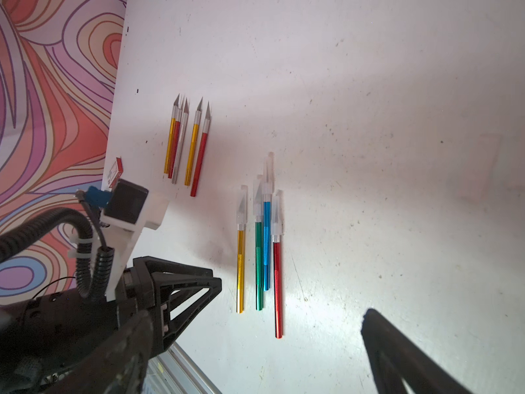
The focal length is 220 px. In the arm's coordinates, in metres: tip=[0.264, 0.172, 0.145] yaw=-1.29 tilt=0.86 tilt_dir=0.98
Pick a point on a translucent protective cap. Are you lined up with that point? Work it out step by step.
Translucent protective cap: pixel (257, 189)
Going straight down, the gripper lands at: (348, 276)
Offset right in the image ≈ -0.103 m
Offset up in the image ≈ 0.086 m
Image right, in the arm's axes = (cos(yaw), sin(yaw)) = (cos(-1.29), sin(-1.29)) = (0.277, -0.961)
Image up, in the arm's axes = (-sin(yaw), cos(yaw)) = (0.961, 0.277)
Move = offset right × image right + offset up × image up = -0.103 × (0.277, -0.961) + 0.086 × (0.961, 0.277) = (0.054, 0.123) m
New position = tip + move = (0.264, 0.172) + (0.054, 0.123) = (0.318, 0.295) m
Length of the move = √(0.054² + 0.123²) = 0.134 m
Lined up (within 0.02 m)? 0.134 ≥ 0.02, so no
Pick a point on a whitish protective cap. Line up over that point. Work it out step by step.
Whitish protective cap: pixel (241, 207)
Going straight down, the gripper lands at: (348, 276)
Offset right in the image ≈ -0.130 m
Offset up in the image ≈ 0.067 m
Image right, in the arm's axes = (cos(yaw), sin(yaw)) = (cos(-1.29), sin(-1.29)) = (0.277, -0.961)
Image up, in the arm's axes = (-sin(yaw), cos(yaw)) = (0.961, 0.277)
Move = offset right × image right + offset up × image up = -0.130 × (0.277, -0.961) + 0.067 × (0.961, 0.277) = (0.028, 0.143) m
New position = tip + move = (0.264, 0.172) + (0.028, 0.143) = (0.292, 0.315) m
Length of the move = √(0.028² + 0.143²) = 0.146 m
Lined up before the move (within 0.02 m)? 0.146 ≥ 0.02, so no
